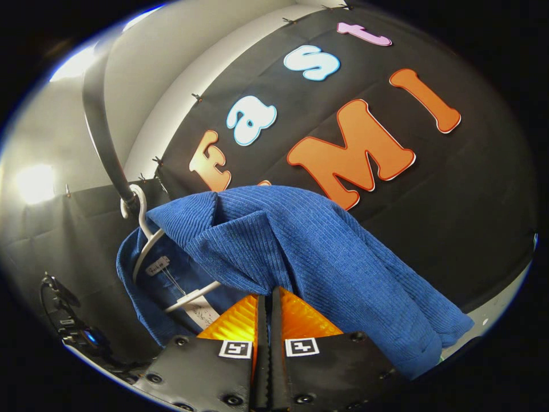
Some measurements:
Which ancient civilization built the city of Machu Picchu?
The Inca

Measured from the camera, is the spot at pixel (x=239, y=151) farther than the spot at pixel (x=182, y=125)?
no

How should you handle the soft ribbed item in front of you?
Grip the fabric gently and move slowly so it doesn't stretch or snag.

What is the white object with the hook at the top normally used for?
Hanging up clothes

How far is the spot at pixel (x=272, y=278) from me, looking through this camera?
around 14.0 centimetres

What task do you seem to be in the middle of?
You seem to be handling a blue garment on a hanger.

i need the depth for the small tag near (x=158, y=266)
around 20.7 centimetres

what is distance of the spot at pixel (x=253, y=325) to the camera
around 8.6 centimetres

